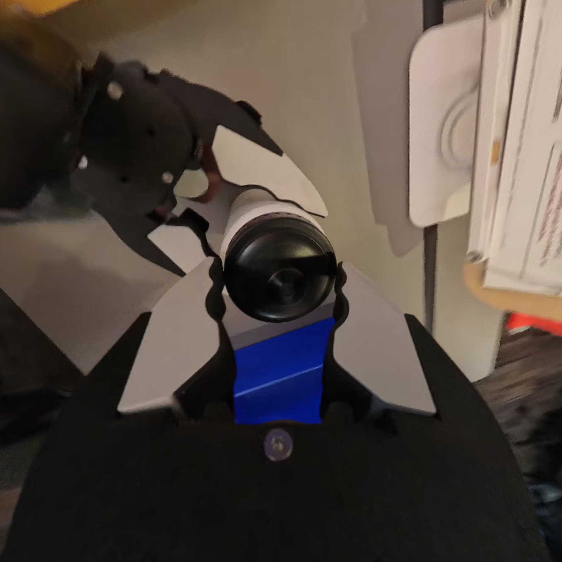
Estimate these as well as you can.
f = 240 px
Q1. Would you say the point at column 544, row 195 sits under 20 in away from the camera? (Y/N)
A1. Y

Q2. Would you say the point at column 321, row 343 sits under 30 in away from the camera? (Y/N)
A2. Y

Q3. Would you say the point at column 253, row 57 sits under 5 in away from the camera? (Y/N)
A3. N

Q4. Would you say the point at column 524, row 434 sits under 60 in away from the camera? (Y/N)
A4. N

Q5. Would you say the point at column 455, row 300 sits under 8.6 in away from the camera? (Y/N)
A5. N

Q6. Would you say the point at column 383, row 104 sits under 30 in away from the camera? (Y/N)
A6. Y

